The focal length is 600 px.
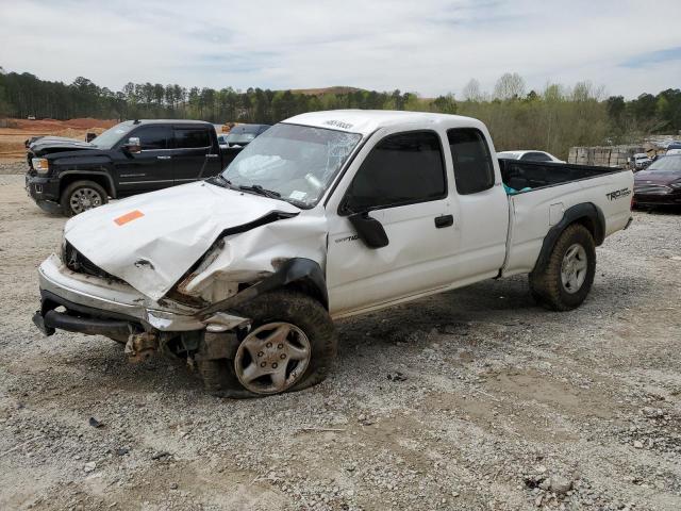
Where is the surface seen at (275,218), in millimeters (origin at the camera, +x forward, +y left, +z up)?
(3877, 420, 236)

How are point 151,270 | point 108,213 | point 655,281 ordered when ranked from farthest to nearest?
point 655,281 → point 108,213 → point 151,270

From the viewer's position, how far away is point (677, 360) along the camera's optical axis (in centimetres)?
486

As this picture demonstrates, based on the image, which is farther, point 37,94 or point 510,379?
point 37,94

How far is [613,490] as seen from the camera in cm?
312

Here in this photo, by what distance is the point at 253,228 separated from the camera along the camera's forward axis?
3750 millimetres

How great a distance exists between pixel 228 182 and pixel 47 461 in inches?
93.8

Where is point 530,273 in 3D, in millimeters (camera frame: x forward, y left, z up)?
(5805, -1826, -169)

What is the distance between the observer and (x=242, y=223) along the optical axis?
374 cm

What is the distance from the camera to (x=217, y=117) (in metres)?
54.2

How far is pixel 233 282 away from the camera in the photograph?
364 centimetres

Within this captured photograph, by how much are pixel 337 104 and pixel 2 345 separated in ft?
163

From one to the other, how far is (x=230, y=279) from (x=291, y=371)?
832 millimetres

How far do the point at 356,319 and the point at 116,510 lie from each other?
3185mm

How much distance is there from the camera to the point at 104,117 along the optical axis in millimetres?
52469

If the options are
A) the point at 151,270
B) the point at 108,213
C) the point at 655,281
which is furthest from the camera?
the point at 655,281

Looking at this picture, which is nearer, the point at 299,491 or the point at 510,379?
the point at 299,491

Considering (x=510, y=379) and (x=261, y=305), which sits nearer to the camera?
(x=261, y=305)

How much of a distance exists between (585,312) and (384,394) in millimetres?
2920

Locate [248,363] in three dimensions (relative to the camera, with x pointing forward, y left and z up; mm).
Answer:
(3887, 593, -695)

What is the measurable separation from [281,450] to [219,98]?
56.3 metres

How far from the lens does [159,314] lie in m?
3.58

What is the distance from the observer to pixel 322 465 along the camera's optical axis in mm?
3277
